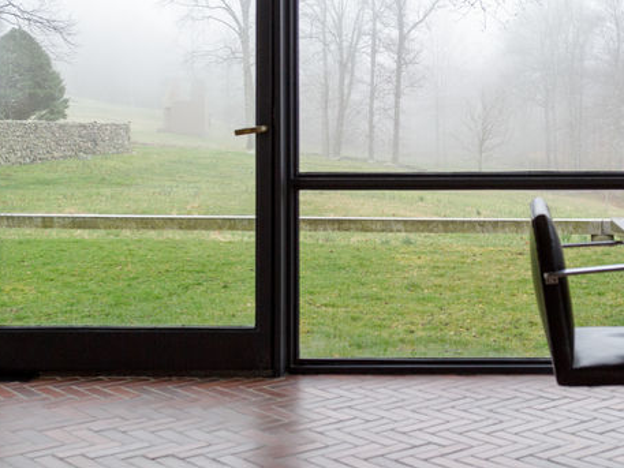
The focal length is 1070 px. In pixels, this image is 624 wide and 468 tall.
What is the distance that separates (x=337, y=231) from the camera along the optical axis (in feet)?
22.8

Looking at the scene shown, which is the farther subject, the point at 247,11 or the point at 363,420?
the point at 247,11

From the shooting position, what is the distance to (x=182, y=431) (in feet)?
13.9

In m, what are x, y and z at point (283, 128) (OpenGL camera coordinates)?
(-0.13, 0.50, -5.08)

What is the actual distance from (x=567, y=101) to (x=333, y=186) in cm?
144

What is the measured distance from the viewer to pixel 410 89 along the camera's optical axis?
5473mm

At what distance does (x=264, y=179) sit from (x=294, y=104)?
396mm

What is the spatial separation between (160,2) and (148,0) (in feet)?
0.20

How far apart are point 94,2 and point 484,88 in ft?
6.43

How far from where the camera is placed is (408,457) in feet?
12.4

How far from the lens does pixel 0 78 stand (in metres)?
5.25

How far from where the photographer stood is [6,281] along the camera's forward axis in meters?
5.27

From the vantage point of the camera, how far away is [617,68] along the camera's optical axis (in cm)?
570

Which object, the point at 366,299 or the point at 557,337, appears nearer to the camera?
the point at 557,337

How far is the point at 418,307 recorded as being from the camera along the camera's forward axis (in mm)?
8118

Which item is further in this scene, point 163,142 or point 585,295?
point 585,295

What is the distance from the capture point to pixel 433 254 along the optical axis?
7.94m

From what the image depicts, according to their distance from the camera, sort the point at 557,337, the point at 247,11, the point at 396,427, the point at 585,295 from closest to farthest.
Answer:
1. the point at 557,337
2. the point at 396,427
3. the point at 247,11
4. the point at 585,295

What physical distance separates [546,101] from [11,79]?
8.65ft

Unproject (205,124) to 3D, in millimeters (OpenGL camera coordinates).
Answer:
(-491, 524, -5192)

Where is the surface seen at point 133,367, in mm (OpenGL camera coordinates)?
(-786, -594, -5169)

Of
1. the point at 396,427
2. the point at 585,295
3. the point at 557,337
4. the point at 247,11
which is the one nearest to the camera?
the point at 557,337

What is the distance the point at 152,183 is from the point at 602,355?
2858 mm
